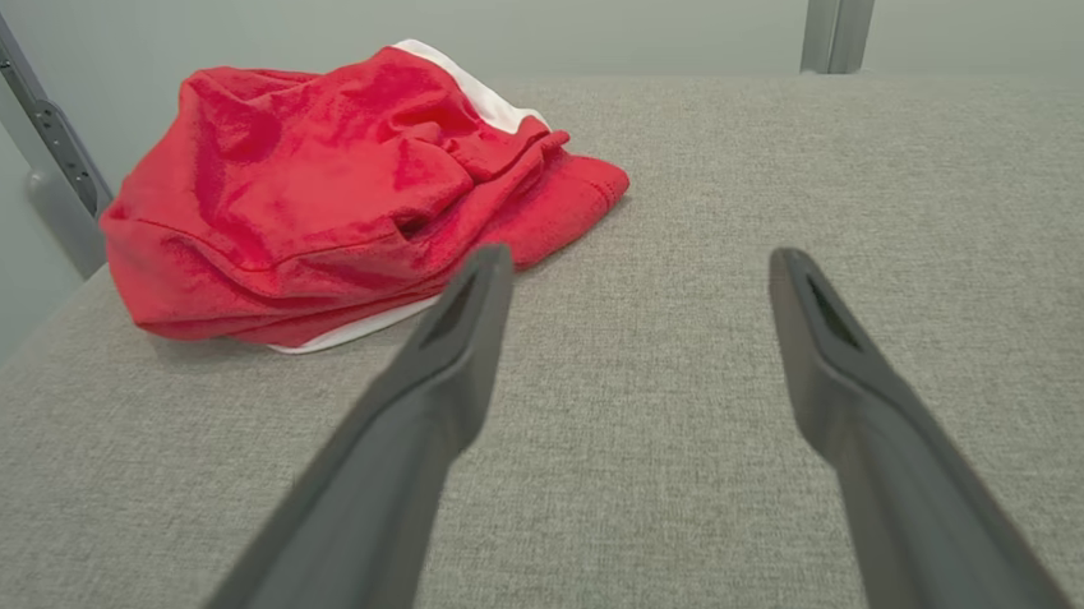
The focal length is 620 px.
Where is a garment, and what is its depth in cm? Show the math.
Location: (323, 185)
Opposite edges: (104, 232), (601, 161)
Apparent size = √((601 - 104)² + (232 - 161)²) = 502 px
Real size ≈ 19.5 cm
Depth = focal length × real size / apparent size = 620 × 19.5 / 502 = 24.1 cm
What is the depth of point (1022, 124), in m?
0.345
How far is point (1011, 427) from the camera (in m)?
0.193
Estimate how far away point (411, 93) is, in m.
0.321
